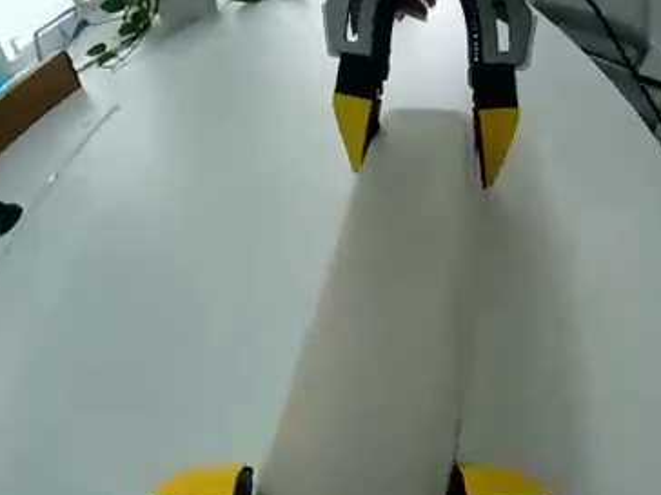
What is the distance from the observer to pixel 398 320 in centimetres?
11.5

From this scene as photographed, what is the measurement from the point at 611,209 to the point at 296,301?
18.1cm

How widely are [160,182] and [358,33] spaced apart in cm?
17.8

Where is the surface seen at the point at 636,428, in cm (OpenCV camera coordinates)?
(12.0, 6.8, 10.3)

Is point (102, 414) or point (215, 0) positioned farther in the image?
point (215, 0)

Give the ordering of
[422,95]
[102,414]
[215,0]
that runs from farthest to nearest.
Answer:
[215,0] → [422,95] → [102,414]

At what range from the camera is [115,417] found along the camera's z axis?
0.149m

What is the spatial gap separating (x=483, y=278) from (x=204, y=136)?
0.242 meters

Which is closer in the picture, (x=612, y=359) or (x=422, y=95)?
(x=612, y=359)

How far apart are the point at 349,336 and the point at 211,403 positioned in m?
0.075

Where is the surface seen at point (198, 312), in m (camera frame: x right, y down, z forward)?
(-0.065, 0.031, 0.180)

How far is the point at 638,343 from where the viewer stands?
125 millimetres

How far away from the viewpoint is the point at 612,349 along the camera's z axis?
12.8 cm

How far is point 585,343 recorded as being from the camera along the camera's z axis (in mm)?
133

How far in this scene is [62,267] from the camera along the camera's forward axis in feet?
0.759

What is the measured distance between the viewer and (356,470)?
0.089 meters

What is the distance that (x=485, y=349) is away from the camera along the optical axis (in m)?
0.141

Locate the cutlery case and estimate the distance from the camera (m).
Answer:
[387,343], 0.110 m
